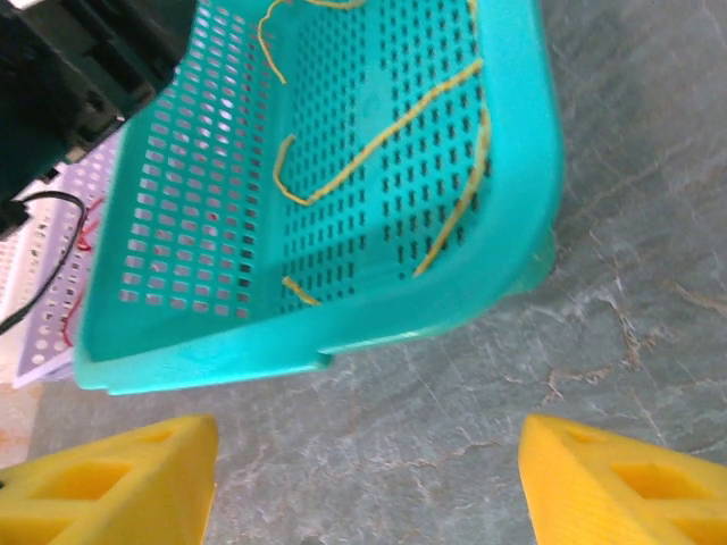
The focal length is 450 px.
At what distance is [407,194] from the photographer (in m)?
0.243

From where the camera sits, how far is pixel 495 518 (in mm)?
172

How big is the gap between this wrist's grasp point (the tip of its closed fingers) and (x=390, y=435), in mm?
131

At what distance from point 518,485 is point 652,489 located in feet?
0.361

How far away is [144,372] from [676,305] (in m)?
0.196

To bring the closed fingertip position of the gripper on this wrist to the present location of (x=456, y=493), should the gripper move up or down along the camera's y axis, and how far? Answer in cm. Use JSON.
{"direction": "down", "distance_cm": 5.9}

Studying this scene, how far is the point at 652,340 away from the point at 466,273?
10.6 cm

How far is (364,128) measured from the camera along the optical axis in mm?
283

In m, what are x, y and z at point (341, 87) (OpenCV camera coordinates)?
(-0.019, -0.127, 0.312)

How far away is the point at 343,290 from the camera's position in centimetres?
25.9

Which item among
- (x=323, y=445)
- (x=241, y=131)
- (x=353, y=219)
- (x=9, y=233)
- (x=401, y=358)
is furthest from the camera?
(x=241, y=131)

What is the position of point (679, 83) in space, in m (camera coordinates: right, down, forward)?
(0.119, -0.071, 0.167)

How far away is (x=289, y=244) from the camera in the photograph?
0.306 meters

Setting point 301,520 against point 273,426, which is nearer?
point 301,520

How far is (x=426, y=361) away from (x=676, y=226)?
0.115 metres

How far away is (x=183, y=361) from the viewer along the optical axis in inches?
6.03

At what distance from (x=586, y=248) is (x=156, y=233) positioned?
24.1 centimetres

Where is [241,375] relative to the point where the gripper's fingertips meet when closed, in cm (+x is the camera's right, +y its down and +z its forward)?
(-3.7, -0.4, 3.5)

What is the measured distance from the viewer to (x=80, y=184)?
19.96 inches

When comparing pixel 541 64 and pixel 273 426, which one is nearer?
pixel 541 64

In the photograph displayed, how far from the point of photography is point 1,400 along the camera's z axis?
0.662 m

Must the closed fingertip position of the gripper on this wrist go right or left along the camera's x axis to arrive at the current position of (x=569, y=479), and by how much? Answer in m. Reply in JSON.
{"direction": "right", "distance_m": 0.033}

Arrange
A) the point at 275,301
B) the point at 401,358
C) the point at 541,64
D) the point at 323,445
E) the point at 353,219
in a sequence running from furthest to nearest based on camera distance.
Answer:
the point at 275,301 → the point at 353,219 → the point at 323,445 → the point at 401,358 → the point at 541,64

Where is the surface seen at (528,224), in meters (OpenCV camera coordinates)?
(0.029, -0.008, 0.081)

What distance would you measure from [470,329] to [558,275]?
1.76 inches

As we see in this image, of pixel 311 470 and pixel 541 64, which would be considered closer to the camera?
pixel 541 64

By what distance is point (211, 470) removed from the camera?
0.091 metres
